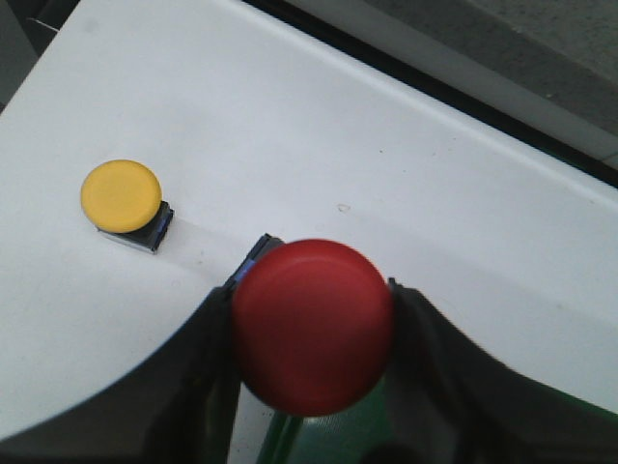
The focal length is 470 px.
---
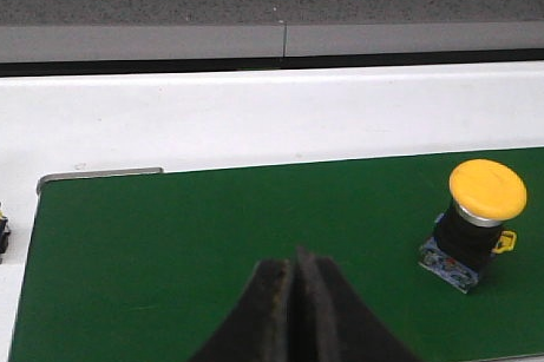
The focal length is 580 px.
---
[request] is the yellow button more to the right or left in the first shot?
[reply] left
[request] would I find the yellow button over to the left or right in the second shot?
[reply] right
